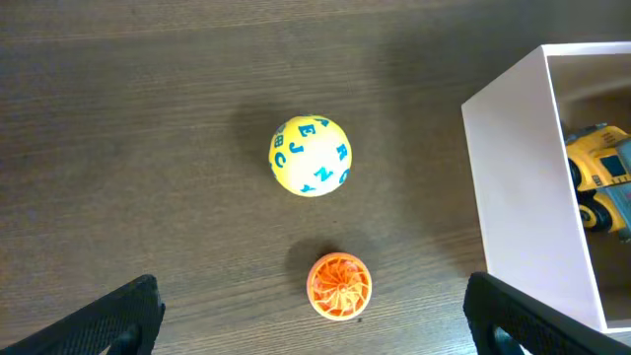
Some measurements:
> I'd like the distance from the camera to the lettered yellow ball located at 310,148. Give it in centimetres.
23cm.
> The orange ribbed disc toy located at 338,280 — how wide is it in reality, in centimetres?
5cm.
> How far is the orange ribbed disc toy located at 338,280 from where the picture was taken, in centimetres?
25cm.
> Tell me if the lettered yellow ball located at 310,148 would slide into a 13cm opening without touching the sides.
Yes.
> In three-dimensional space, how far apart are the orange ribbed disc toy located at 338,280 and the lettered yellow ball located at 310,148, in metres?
0.11m.
